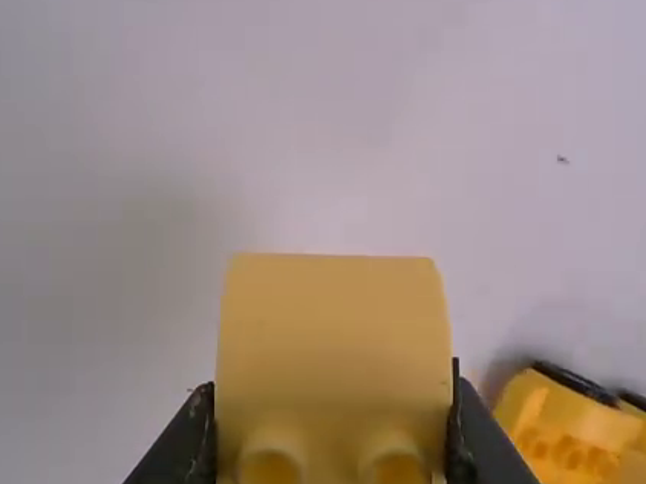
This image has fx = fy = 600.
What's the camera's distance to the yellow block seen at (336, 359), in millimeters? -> 82
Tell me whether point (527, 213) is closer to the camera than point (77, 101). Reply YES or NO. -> NO
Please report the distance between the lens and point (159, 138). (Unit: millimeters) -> 135
